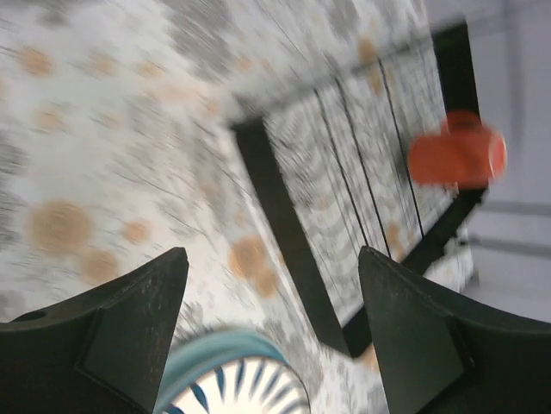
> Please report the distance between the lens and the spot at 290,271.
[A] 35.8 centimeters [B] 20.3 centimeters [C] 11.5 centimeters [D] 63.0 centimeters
A
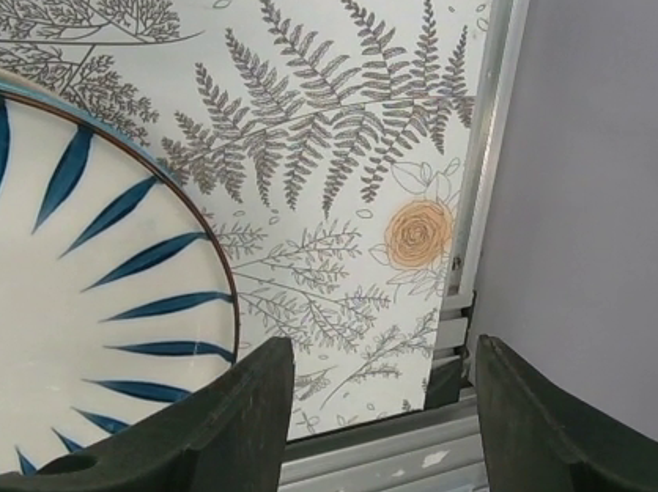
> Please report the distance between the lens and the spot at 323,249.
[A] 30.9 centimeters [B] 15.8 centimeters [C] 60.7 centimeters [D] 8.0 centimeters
A
